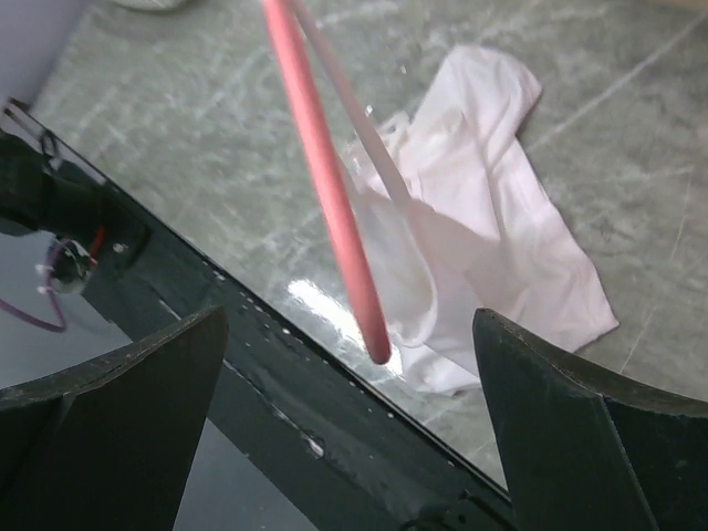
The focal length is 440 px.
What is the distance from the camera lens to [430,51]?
1.297 feet

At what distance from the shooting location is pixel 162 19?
21.64 inches

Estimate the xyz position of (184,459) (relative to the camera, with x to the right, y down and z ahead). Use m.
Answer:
(-0.048, 0.053, 0.116)

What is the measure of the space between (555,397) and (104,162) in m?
0.608

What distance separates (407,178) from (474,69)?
10.8cm

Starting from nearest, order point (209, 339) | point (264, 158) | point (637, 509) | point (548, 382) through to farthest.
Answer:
1. point (637, 509)
2. point (548, 382)
3. point (209, 339)
4. point (264, 158)

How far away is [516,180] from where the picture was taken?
13.37 inches

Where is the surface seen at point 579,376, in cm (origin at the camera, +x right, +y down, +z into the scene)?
(4.3, 2.3, 8.6)

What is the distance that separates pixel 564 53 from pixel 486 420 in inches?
11.75

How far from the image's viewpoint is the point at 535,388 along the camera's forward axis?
0.312 ft

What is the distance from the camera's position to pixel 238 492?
1.276 feet

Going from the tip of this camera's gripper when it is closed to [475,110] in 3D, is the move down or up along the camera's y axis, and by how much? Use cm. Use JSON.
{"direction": "up", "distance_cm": 14.2}

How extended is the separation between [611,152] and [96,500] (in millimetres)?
363

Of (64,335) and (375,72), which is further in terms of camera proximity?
(64,335)

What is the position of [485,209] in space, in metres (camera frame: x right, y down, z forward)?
(0.097, -0.043, 0.345)

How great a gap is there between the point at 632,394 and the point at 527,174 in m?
0.289

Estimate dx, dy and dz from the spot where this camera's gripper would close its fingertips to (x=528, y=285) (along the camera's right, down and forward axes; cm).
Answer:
(12.7, -0.2, 17.0)

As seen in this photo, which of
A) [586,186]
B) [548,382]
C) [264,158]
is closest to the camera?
[548,382]

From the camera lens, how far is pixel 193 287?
45.1 centimetres

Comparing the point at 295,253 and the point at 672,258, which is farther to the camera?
the point at 295,253

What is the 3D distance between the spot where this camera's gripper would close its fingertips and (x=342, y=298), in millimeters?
239

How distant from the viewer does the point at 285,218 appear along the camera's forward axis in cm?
42.5

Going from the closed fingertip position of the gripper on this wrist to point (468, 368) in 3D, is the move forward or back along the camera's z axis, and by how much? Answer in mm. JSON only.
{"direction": "forward", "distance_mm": 169}

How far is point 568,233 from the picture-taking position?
1.048ft

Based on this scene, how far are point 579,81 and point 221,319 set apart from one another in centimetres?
33.5

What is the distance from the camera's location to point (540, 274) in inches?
12.49

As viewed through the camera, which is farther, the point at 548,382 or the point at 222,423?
the point at 222,423
